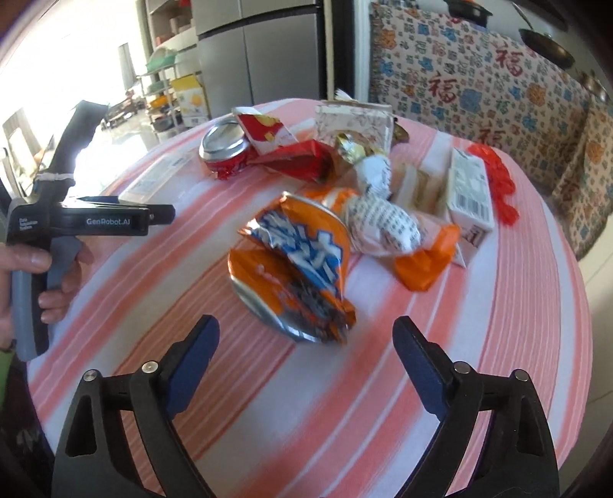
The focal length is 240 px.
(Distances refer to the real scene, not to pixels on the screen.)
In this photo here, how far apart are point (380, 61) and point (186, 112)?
4.775 feet

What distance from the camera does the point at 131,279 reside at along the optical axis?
0.527 feet

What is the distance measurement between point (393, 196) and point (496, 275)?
0.109 metres

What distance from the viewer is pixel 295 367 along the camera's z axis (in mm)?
119

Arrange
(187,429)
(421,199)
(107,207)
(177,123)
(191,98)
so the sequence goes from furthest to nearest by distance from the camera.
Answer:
(177,123)
(191,98)
(421,199)
(107,207)
(187,429)

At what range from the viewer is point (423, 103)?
0.713 m

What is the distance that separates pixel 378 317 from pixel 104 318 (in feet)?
0.682

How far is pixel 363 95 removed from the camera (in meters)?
0.809

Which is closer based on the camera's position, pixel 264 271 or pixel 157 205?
pixel 264 271

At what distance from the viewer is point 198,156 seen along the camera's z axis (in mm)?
221

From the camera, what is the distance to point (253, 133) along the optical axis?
0.195 meters

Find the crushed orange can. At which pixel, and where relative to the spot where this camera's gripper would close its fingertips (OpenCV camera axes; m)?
[295, 267], offset (-0.005, -0.029, -0.006)

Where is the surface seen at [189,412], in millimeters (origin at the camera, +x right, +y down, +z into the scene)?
(-64, 90, 100)

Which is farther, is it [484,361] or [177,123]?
[177,123]

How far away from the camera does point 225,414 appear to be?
0.333ft

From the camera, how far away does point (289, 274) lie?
0.406 feet

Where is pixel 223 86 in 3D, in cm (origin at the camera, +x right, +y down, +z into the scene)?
(-47.0, -98.5, 108.0)

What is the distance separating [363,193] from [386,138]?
0.098 meters
